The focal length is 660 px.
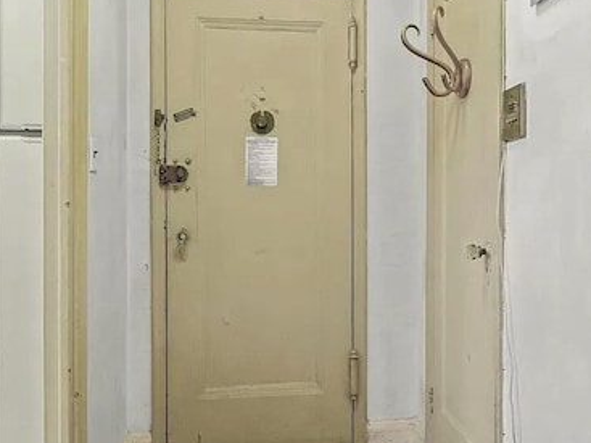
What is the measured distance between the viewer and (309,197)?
266 cm

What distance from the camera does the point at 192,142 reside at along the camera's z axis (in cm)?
261

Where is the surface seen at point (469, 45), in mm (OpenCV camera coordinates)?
(544, -545, 2069)

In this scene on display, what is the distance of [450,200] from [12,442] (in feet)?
5.45

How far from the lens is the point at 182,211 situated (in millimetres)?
2602

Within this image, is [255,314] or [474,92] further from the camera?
[255,314]

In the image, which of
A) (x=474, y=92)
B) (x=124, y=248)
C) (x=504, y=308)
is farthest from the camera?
(x=124, y=248)

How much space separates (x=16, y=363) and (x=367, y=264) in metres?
1.33

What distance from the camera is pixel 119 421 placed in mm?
2407

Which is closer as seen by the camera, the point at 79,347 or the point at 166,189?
the point at 79,347

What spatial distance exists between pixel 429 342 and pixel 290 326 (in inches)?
21.8

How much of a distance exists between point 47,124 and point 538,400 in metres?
1.41

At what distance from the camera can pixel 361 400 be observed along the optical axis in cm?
263

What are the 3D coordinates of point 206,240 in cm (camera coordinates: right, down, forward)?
(-34, 8, 261)

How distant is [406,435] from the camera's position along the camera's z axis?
2.64m

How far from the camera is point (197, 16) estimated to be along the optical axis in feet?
8.64

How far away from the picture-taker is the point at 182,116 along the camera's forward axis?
2.61m

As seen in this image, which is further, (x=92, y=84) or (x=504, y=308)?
(x=92, y=84)

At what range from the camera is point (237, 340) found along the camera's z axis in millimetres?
2611

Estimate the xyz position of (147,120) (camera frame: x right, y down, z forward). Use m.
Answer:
(-0.57, -0.39, 2.60)

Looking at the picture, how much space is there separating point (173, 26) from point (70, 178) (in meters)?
1.05

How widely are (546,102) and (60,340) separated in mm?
1351

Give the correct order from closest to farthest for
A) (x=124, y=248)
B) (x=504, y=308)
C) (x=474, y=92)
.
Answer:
(x=504, y=308) → (x=474, y=92) → (x=124, y=248)
